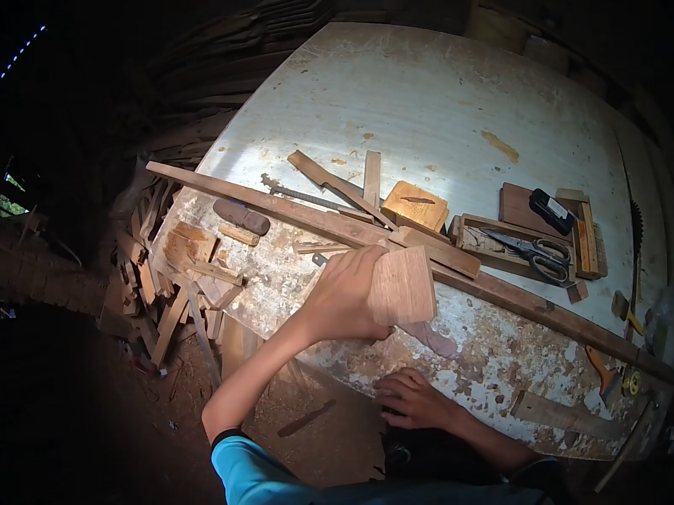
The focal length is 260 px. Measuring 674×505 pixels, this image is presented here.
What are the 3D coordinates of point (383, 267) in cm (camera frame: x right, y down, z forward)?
(5.8, 1.8, 31.7)

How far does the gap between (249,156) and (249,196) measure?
19.0 centimetres

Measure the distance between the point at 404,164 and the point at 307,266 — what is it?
0.998 feet

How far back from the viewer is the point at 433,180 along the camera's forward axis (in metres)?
0.51

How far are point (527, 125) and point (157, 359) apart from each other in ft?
7.12

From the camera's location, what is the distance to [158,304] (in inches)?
61.38

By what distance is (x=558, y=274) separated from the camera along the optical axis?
0.32 metres

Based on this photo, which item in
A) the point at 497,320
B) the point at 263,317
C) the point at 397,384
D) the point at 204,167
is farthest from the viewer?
the point at 204,167

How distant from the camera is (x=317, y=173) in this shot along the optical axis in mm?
568

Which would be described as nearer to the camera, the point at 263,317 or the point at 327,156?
the point at 263,317

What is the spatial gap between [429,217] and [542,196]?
260 millimetres

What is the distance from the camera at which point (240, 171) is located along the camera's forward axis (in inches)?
25.20

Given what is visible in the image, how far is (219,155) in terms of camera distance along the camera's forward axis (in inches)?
27.25

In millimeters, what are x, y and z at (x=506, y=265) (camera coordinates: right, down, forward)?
(293, 21, 379)

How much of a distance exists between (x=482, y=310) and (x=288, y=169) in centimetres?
52.2

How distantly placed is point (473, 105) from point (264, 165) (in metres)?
0.60

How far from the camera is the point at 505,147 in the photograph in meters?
0.51

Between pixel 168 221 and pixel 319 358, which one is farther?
pixel 168 221

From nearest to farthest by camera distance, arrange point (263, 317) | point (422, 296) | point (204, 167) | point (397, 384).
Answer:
point (422, 296)
point (397, 384)
point (263, 317)
point (204, 167)

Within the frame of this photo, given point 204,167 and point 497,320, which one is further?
point 204,167

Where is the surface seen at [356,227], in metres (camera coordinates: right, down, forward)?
(0.035, -0.045, 0.460)

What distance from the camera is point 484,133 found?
1.738 ft

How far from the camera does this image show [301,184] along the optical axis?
0.57 m
